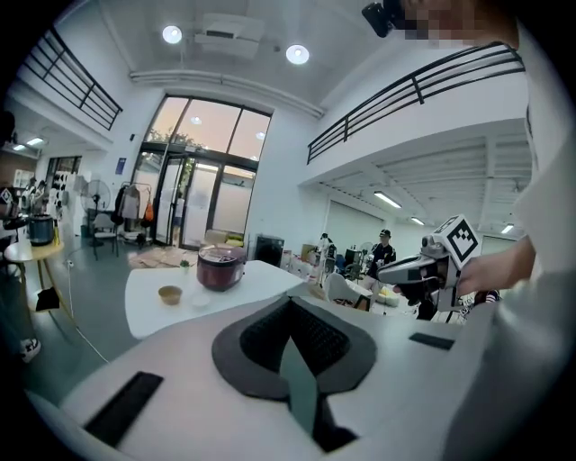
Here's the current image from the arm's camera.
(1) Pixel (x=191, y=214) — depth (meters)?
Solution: 3.01
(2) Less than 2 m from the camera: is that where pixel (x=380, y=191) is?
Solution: Nope
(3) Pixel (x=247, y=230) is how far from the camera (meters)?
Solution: 3.35
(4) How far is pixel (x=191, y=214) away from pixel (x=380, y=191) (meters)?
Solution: 4.50
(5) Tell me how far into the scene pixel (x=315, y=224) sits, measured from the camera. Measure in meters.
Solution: 4.03
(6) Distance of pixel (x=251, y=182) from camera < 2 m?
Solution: Nope
